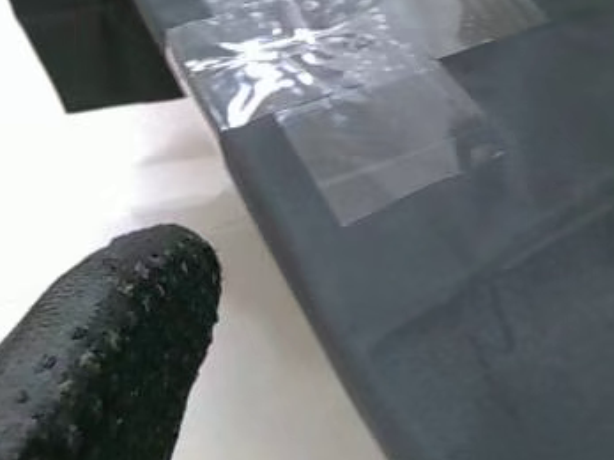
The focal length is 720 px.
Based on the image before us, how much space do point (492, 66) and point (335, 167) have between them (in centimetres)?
7.0

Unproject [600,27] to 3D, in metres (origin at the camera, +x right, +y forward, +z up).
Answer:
(0.107, 0.247, 0.074)

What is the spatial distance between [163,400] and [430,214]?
0.13 meters

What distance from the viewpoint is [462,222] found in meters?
0.20

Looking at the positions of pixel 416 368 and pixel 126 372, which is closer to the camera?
pixel 126 372

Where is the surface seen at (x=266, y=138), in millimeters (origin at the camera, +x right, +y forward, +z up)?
(-12, 231, 29)

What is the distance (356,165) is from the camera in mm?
220

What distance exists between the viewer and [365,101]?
0.778ft

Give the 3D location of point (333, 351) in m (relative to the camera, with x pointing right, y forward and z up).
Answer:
(0.008, 0.190, -0.031)

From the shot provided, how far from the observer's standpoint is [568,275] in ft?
0.62

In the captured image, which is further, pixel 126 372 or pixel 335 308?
pixel 335 308

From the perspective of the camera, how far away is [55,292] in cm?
8.0

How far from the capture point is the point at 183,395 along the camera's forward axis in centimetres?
9.6

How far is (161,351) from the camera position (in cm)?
8.6

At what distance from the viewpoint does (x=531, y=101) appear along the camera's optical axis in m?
0.23

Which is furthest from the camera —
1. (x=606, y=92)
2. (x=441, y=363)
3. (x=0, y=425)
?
(x=606, y=92)

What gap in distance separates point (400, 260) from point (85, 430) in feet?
0.44

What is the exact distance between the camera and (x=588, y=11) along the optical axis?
253 millimetres

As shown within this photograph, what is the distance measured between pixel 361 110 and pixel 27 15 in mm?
798

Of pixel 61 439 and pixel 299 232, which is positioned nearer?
pixel 61 439

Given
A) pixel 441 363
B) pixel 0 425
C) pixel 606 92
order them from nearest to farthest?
pixel 0 425 → pixel 441 363 → pixel 606 92

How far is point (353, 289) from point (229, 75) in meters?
0.10
